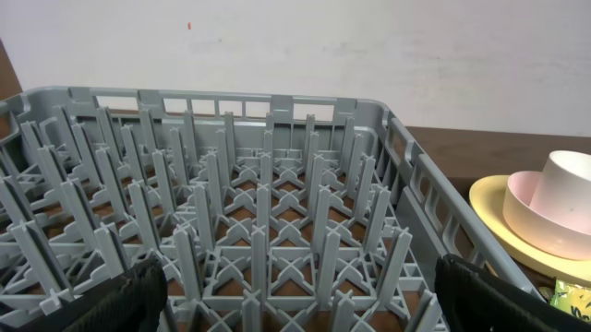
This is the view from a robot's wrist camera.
Query: find the forward offset of the cup seen at column 560, row 198 from the fingertips along the gripper's pointing direction
Use cm.
Result: The along-axis distance from the fingertips to the cup seen at column 560, row 198 works out to 19.1 centimeters.
Query: Where is the cup seen at column 560, row 198 left-right relative to the gripper fingers, and how far (cm)?
Result: For the fingers to line up with the cup seen at column 560, row 198, the hand should shift 27.4 centimeters right.
